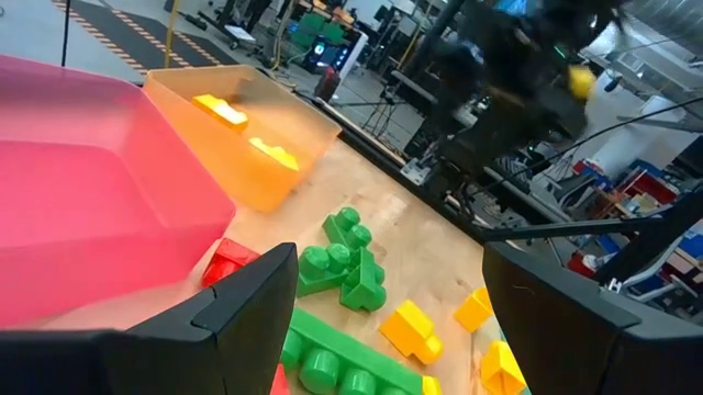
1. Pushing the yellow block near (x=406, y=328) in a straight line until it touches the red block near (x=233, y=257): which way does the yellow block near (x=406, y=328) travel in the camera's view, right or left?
left
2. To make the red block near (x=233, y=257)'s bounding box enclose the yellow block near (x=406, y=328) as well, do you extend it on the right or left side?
right
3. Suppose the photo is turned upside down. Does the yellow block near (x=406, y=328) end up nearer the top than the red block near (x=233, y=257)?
yes
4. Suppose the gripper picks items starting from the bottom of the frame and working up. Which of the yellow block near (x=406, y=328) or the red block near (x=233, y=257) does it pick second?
the red block
